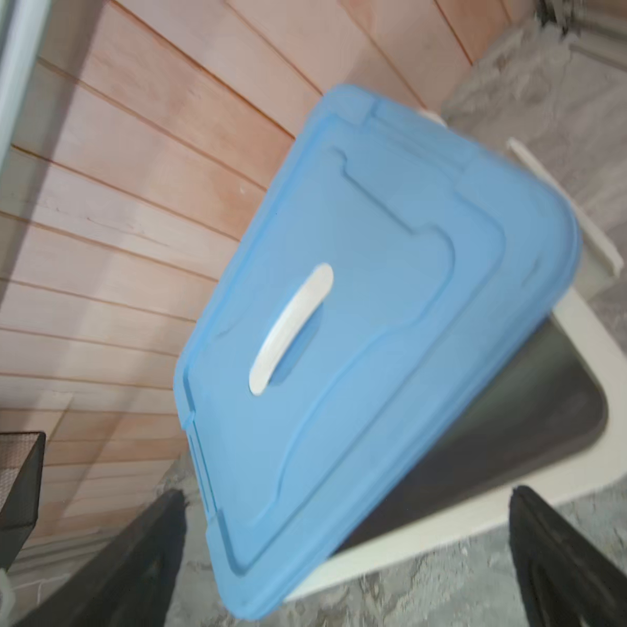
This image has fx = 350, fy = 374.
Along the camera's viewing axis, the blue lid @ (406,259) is 21.5 centimetres out.
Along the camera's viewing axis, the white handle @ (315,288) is 25.8 centimetres out.
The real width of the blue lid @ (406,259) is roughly 34.5 centimetres.
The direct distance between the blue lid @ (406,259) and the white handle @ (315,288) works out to 7.5 centimetres.
